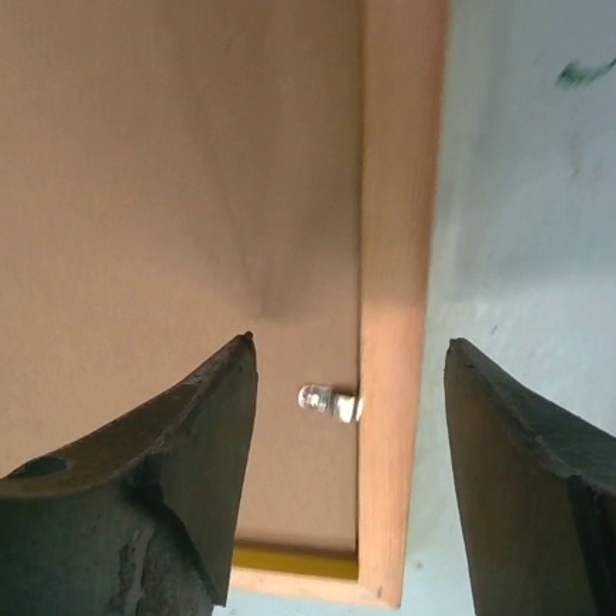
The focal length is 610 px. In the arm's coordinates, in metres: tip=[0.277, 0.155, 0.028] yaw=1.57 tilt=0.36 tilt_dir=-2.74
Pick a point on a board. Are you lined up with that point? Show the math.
Board: at (34, 154)
Going straight down, the gripper lands at: (355, 323)
Error right in the image ~ -0.083 m
Error up in the image ~ 0.040 m
Image right, in the arm's axes = (cos(yaw), sin(yaw)) = (cos(1.57), sin(1.57)) = (0.001, 1.000)
Image up, in the arm's axes = (-sin(yaw), cos(yaw)) = (-1.000, 0.001)
Move = error right * image right + error up * image up = -0.083 * (0.001, 1.000) + 0.040 * (-1.000, 0.001) = (-0.040, -0.083) m
New position = tip + move = (0.277, 0.155) + (-0.040, -0.083) = (0.237, 0.072) m
Distance to move = sqrt((-0.040)**2 + (-0.083)**2) = 0.092 m
Lined up (within 0.02 m)? 0.092 >= 0.02, so no
